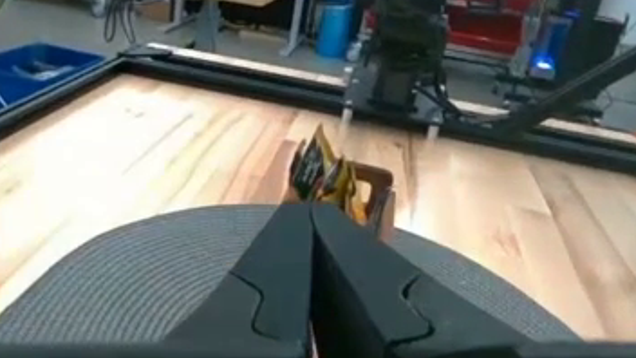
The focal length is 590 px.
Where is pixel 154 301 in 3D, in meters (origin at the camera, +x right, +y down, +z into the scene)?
(-0.103, 0.076, 0.364)

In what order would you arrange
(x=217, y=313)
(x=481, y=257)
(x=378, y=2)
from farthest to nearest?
(x=378, y=2)
(x=481, y=257)
(x=217, y=313)

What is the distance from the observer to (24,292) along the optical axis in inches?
13.63

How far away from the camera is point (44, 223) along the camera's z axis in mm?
419

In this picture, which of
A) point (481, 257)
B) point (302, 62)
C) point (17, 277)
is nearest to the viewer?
point (17, 277)

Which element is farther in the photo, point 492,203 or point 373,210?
point 492,203

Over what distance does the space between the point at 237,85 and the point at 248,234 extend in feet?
1.166

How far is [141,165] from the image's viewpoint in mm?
534

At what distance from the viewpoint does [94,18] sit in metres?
3.988

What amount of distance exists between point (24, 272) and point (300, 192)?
0.188 metres

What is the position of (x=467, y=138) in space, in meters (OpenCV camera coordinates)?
(0.182, -0.052, 0.747)

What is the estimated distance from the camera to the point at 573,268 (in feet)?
1.665

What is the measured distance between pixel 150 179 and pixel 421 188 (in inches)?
10.48

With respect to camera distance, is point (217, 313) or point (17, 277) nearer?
point (217, 313)

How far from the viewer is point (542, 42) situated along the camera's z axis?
4.048m

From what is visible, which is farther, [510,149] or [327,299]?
[510,149]

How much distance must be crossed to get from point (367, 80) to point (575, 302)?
0.400 metres

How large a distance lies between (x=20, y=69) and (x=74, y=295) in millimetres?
2723

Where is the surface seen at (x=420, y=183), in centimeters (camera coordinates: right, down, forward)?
(10.1, 0.3, 60.9)

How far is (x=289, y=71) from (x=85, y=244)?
1.878ft

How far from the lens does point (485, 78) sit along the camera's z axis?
13.801ft

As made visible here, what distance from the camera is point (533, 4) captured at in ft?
13.047

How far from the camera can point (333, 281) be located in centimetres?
8.2
